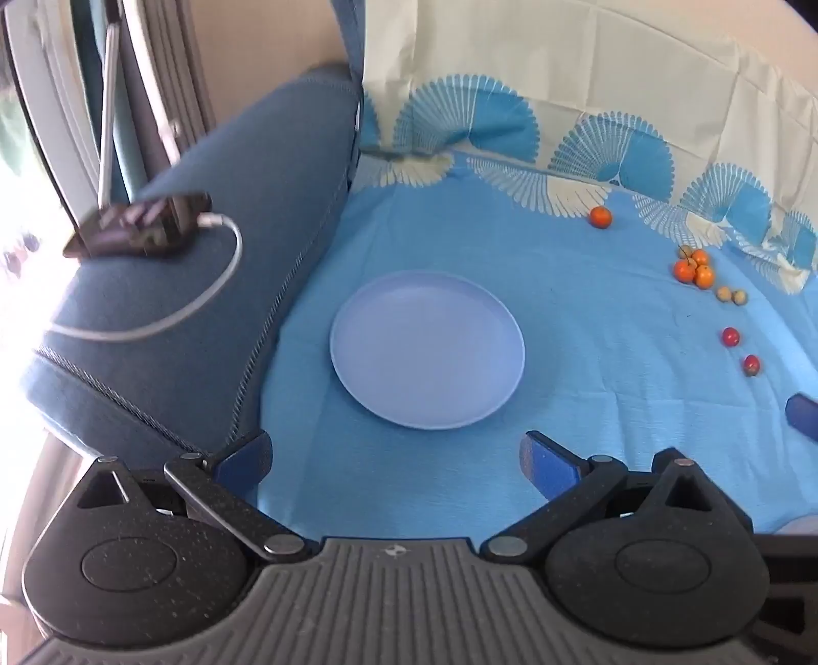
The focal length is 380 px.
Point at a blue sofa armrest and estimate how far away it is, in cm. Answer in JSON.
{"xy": [204, 286], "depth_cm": 27.1}
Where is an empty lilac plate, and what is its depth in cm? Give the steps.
Pixel: (427, 351)
Opposite edges: (329, 346), (524, 356)
Span in pixels = √((524 − 329)² + (356 − 346)²) = 195 px
Actual span ≈ 20.0 cm
Distance from the camera = focal length × actual span / span in pixels = 380 × 20.0 / 195 = 39.0 cm
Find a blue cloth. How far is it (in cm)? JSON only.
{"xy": [587, 333], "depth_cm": 42.7}
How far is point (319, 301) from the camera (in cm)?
42.2
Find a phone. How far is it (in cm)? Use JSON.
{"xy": [137, 230], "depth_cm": 26.6}
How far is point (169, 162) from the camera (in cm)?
65.4
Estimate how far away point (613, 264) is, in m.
0.502
